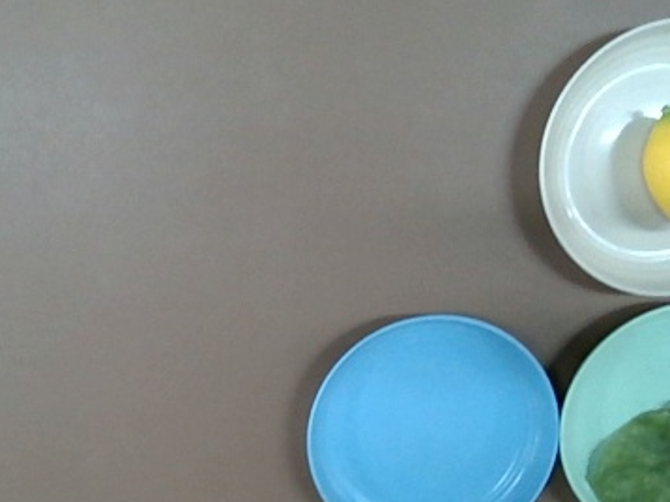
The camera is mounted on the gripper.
Question: the depth at pixel (629,366)? In millimeters, please.
Answer: 595

Question: How far away does pixel (640,377) sit from the point where this was shot? In millimeters, please.
Answer: 597

Question: camera to pixel (109,88) distance pls
In millimeters, please.
Answer: 535

Question: What's the depth of pixel (223,491) in this frame? In millimeters, please.
Answer: 578

Question: Looking at this photo, what's the depth of pixel (58,300)? In millimeters, please.
Answer: 547

Question: Is pixel (233,184) less than 1000 millimetres from the camera? Yes or no?
Answer: yes

Question: Estimate the camera's range to pixel (551,238). In millimeters, please.
Answer: 584

Question: Between pixel (629,366) and pixel (640,377), how far is it? In millimeters, please.
Answer: 14

